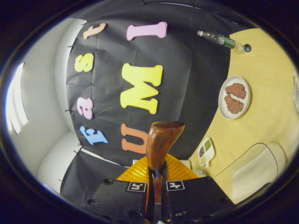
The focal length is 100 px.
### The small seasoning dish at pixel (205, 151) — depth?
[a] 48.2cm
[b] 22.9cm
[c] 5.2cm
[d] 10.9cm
a

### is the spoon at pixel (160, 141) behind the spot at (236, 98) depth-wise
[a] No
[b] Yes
a

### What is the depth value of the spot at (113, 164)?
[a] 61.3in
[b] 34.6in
b

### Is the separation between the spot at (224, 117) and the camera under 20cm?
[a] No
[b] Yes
a

